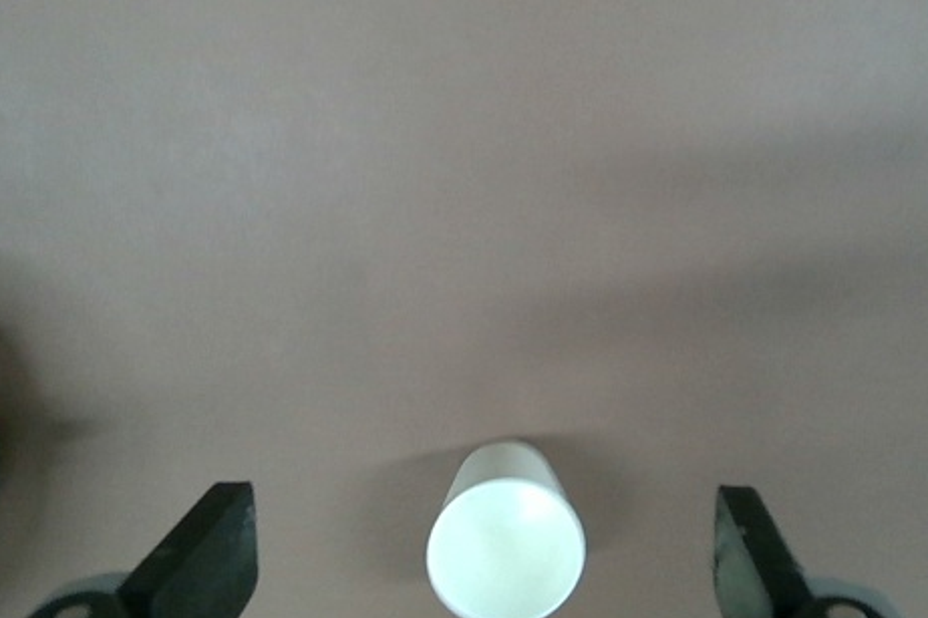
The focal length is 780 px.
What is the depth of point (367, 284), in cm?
44.9
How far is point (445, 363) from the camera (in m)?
0.456
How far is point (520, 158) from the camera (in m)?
0.447
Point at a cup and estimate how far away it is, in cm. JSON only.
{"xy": [504, 532], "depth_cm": 37.6}
